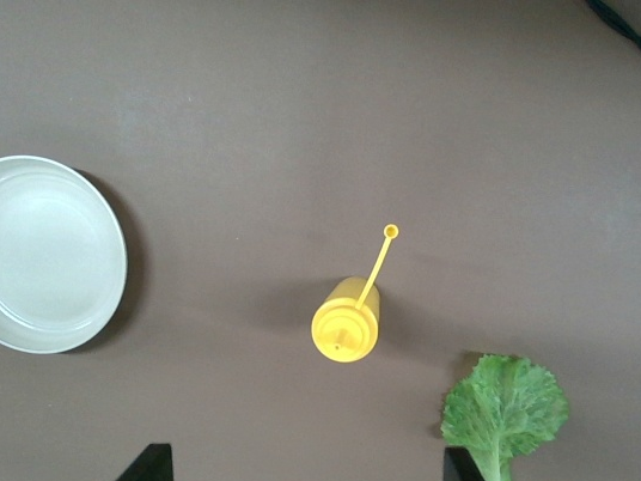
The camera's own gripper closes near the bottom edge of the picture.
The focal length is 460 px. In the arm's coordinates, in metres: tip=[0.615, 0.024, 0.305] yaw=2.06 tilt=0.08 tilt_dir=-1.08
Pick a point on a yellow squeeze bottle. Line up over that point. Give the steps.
Yellow squeeze bottle: pixel (346, 323)
Where the gripper would land: (343, 350)
Error right in the image ≈ 0.002 m
Error up in the image ≈ 0.018 m
Image right, in the arm's axes = (cos(yaw), sin(yaw)) = (cos(2.06), sin(2.06)) = (-0.470, 0.883)
Image up, in the arm's axes = (-sin(yaw), cos(yaw)) = (-0.883, -0.470)
Move = error right × image right + error up × image up = 0.002 × (-0.470, 0.883) + 0.018 × (-0.883, -0.470) = (-0.017, -0.007) m
Goal = tip + move = (0.615, 0.024) + (-0.017, -0.007) = (0.598, 0.017) m
Distance to move = √((-0.017)² + (-0.007)²) = 0.018 m
Lined up before moving (within 0.02 m)? 0.018 < 0.02, so yes
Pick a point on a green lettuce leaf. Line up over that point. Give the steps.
Green lettuce leaf: pixel (508, 407)
Where the gripper would land: (343, 350)
Error right in the image ≈ 0.152 m
Error up in the image ≈ -0.091 m
Image right, in the arm's axes = (cos(yaw), sin(yaw)) = (cos(2.06), sin(2.06)) = (-0.470, 0.883)
Image up, in the arm's axes = (-sin(yaw), cos(yaw)) = (-0.883, -0.470)
Move = error right × image right + error up × image up = 0.152 × (-0.470, 0.883) + (-0.091) × (-0.883, -0.470) = (0.009, 0.177) m
Goal = tip + move = (0.615, 0.024) + (0.009, 0.177) = (0.624, 0.201) m
Distance to move = √(0.009² + 0.177²) = 0.177 m
Lined up before moving (within 0.02 m)? 0.177 ≥ 0.02, so no
